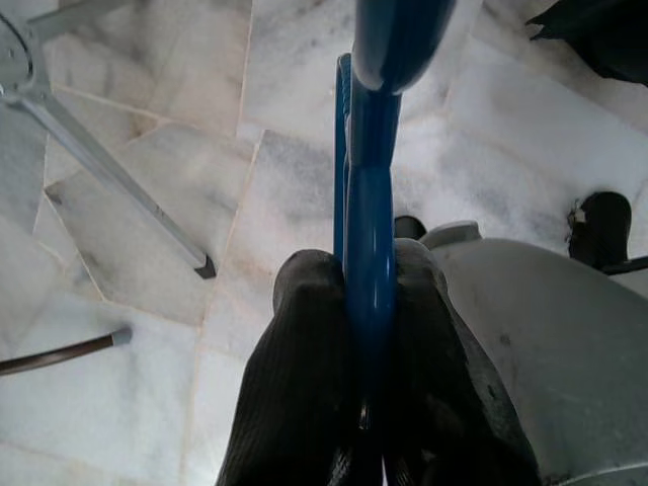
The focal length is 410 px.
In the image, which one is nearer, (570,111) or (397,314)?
(397,314)

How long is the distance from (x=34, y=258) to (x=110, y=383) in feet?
0.78

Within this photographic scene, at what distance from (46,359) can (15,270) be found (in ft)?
0.61

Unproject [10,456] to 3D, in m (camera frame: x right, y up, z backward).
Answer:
(-0.542, -0.362, -0.699)

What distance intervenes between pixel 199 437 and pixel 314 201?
1.399 feet

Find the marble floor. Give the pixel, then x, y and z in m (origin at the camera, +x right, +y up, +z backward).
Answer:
(120, 386), at (-0.343, -0.236, -0.673)

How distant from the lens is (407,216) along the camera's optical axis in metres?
0.61

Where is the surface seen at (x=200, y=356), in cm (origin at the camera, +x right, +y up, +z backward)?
(-20.6, -18.2, -65.7)

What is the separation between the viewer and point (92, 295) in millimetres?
664

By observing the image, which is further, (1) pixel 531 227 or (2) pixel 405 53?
(1) pixel 531 227

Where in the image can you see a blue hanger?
(371, 173)

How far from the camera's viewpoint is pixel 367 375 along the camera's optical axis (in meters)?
0.07

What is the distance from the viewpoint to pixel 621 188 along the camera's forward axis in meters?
0.59

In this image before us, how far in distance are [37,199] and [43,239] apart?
64 mm

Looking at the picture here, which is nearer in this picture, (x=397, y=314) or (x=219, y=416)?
(x=397, y=314)

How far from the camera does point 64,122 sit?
15.12 inches

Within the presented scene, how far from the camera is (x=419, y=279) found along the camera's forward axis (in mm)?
76

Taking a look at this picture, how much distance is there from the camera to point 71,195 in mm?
655

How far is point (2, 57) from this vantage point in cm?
32.8
